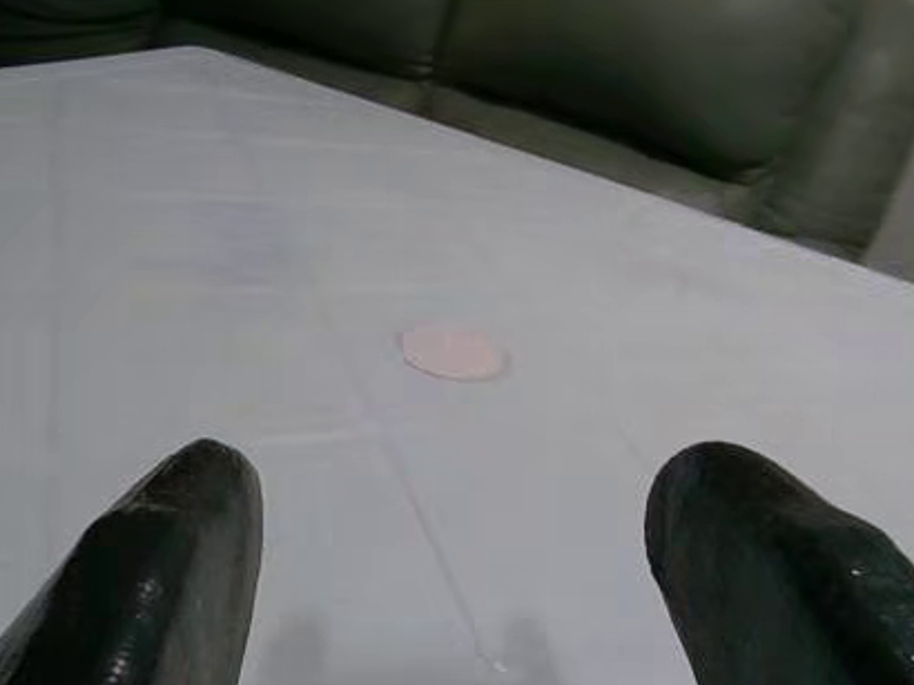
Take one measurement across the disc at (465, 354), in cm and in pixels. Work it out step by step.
Real size ≈ 4.8 cm
Edge pixels: (400, 348), (507, 358)
Size in pixels = √((507 − 400)² + (358 − 348)²) = 107 px
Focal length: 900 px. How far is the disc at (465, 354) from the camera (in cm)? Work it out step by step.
Depth = focal length × real size ÷ size in pixels = 900 × 4.8 ÷ 107 = 40.4 cm
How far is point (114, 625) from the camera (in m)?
0.065
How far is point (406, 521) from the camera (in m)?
0.278
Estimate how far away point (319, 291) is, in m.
0.411
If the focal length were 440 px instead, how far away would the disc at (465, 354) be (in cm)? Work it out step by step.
Depth = focal length × real size ÷ size in pixels = 440 × 4.8 ÷ 107 = 19.7 cm
